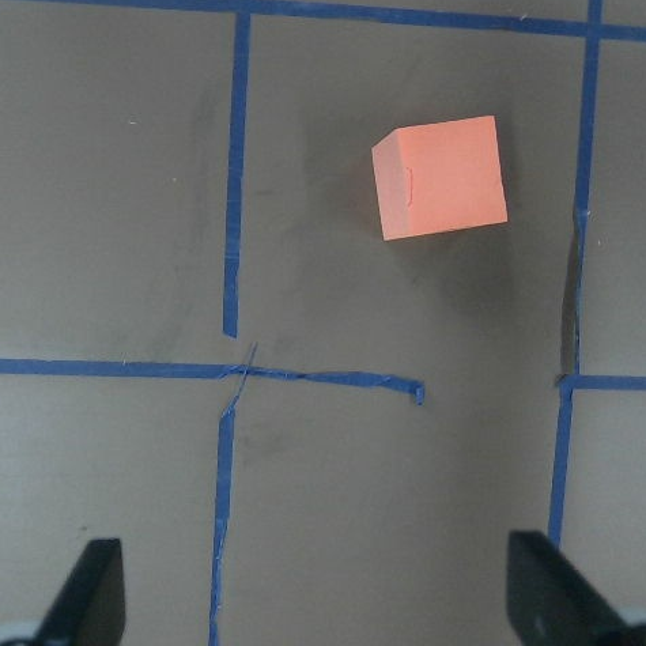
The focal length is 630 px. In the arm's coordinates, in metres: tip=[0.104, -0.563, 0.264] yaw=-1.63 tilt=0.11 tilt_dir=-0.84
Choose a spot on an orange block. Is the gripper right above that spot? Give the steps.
Orange block: at (438, 170)
Spot straight below the gripper: (254, 397)
Offset right in the picture ≈ 0.107 m
Offset up in the picture ≈ 0.138 m
Picture right, in the arm's axes = (cos(yaw), sin(yaw)) = (cos(-1.63), sin(-1.63)) = (-0.059, -0.998)
Picture up, in the arm's axes = (-sin(yaw), cos(yaw)) = (0.998, -0.059)
Move = offset right × picture right + offset up × picture up = 0.107 × (-0.059, -0.998) + 0.138 × (0.998, -0.059) = (0.131, -0.115) m
New position = tip + move = (0.104, -0.563) + (0.131, -0.115) = (0.235, -0.678) m
Length of the move = √(0.131² + (-0.115)²) = 0.174 m
Lined up (within 0.02 m)? 0.174 ≥ 0.02, so no
